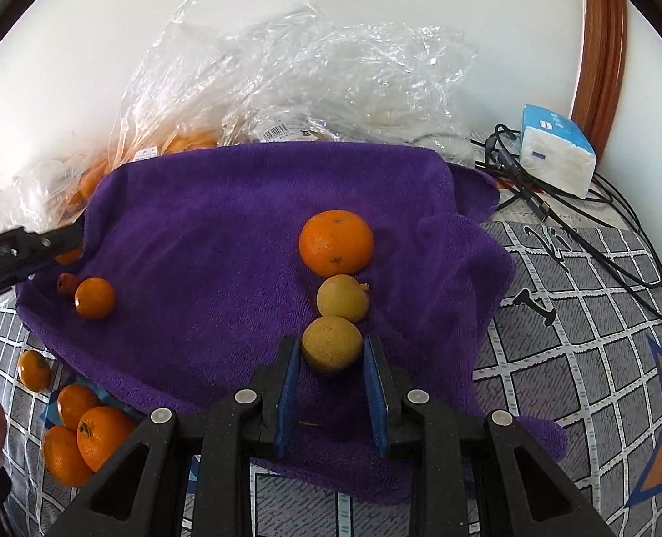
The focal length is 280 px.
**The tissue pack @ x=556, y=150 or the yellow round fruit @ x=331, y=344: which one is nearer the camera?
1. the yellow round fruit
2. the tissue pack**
1.

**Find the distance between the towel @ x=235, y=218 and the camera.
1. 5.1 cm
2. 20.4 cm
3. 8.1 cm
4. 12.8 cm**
2.

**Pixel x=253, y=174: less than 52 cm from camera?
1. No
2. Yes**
2.

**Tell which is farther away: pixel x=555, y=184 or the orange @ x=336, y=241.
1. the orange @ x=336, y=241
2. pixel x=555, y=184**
2.

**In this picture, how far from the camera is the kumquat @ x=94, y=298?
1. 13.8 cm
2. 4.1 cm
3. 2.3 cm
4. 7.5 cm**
1.

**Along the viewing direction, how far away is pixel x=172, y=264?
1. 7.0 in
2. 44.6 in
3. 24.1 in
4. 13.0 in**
1.

